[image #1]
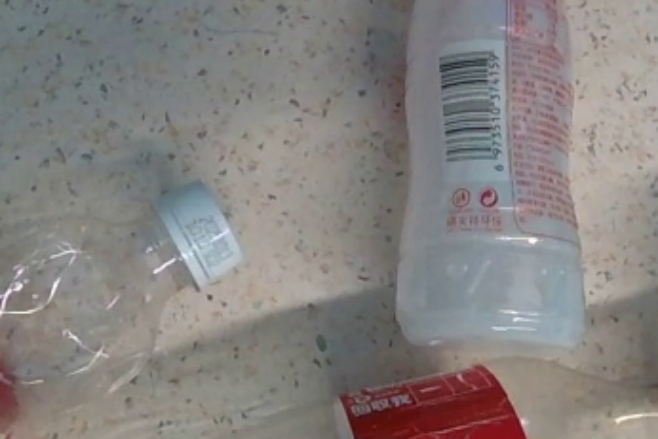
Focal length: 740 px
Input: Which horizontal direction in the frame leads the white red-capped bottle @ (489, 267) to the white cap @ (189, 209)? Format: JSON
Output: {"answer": "left"}
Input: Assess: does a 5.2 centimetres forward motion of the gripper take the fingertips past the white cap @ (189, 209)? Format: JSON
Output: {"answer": false}
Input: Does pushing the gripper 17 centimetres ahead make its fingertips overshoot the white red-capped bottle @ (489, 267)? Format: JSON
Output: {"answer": true}
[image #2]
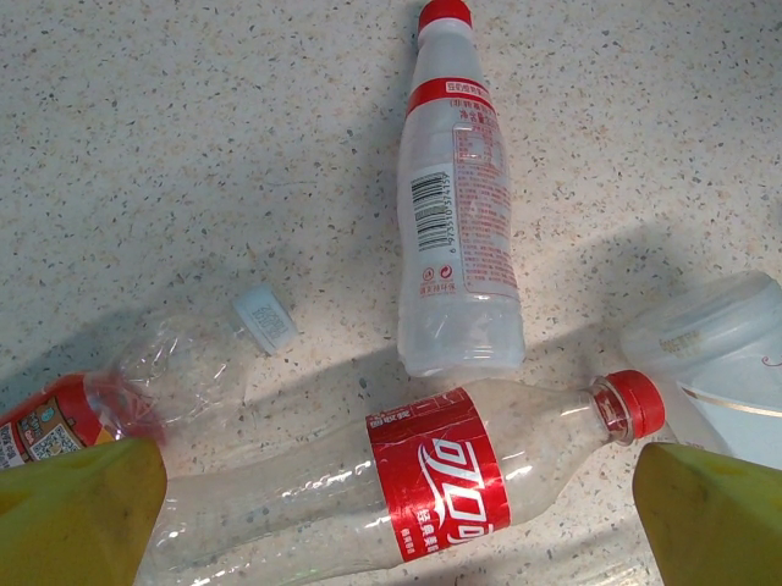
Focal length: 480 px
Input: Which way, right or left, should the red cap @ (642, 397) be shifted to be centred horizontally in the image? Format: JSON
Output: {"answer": "left"}
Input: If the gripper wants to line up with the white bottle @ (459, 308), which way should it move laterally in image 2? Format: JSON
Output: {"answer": "right"}
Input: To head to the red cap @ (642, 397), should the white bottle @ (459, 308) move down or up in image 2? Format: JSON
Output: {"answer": "down"}
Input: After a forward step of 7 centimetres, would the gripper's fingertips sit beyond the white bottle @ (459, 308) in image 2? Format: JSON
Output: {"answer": false}
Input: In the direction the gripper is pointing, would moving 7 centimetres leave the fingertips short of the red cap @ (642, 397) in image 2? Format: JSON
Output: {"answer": true}
